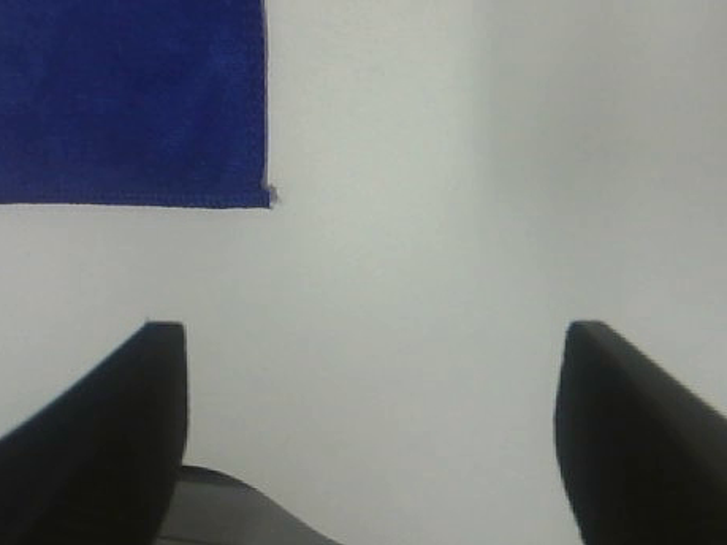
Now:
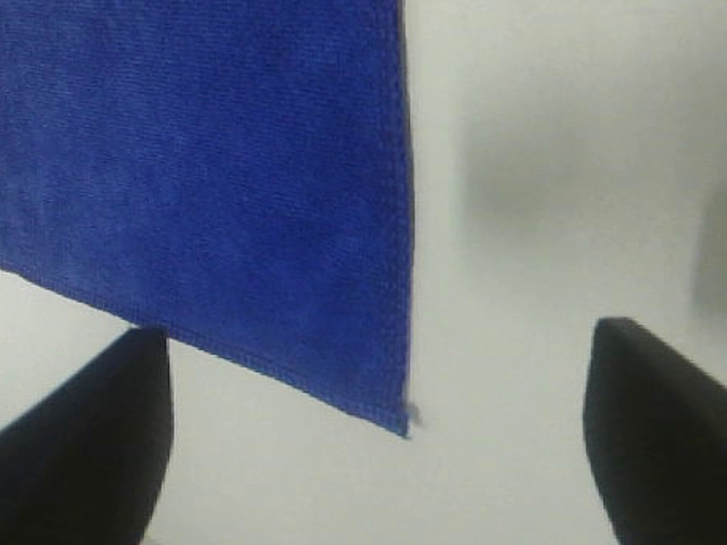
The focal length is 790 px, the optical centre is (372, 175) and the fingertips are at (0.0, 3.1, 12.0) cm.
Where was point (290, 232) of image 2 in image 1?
[163, 69]
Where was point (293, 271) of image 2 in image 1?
[165, 102]
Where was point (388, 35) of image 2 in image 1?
out of view
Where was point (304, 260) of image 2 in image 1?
[176, 89]
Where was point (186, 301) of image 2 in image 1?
[54, 163]
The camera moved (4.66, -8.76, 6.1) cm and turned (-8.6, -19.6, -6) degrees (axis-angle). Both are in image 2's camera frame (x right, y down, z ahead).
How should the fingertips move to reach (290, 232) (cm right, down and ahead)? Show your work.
In image 1: (163, 69)
Lens distortion: small
With the camera's turn undone = (163, 69) rotated by (8.6, 19.6, 6) degrees = (454, -59)
Disparity in y = -59 - 232 = -291 px
Pixels from centre = -59 - 175 = -234 px
Depth = (focal length · move down - pixels from centre · move ahead) / disparity = (790 · (-8.76) - (-234) · 6.1) / (-291) = (-6920.4 - (-1427.4)) / (-291) = -5493 / (-291) = 18.9 cm
Right of the camera = (x - centre x) · depth / focal length = (290 - 372) · 18.9 / 790 = -2.0 cm
Down from the camera = (y - centre y) · depth / focal length = (232 - 175) · 18.9 / 790 = 1.4 cm
From the fingertips = (right, down, depth) - fingertips = (-2.0, 1.4, 18.9) - (0.0, 3.1, 12.0) = (-2.0, -1.7, 6.9) cm
Would closing now pinch that exact spot? no
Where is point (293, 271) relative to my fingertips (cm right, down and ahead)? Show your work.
In image 1: (165, 102)
Lens distortion: small
With the camera's turn undone = (165, 102) rotated by (8.6, 19.6, 6) degrees = (453, -25)
Disparity in y = -25 - 271 = -296 px
Pixels from centre = -25 - 175 = -200 px
Depth = (focal length · move down - pixels from centre · move ahead) / disparity = (790 · (-8.76) - (-200) · 6.1) / (-296) = (-6920.4 - (-1220)) / (-296) = -5700.4 / (-296) = 19.3 cm
Right of the camera = (x - centre x) · depth / focal length = (293 - 372) · 19.3 / 790 = -1.9 cm
Down from the camera = (y - centre y) · depth / focal length = (271 - 175) · 19.3 / 790 = 2.3 cm
From the fingertips = (right, down, depth) - fingertips = (-1.9, 2.3, 19.3) - (0.0, 3.1, 12.0) = (-1.9, -0.8, 7.3) cm
Would closing now pinch that exact spot? no
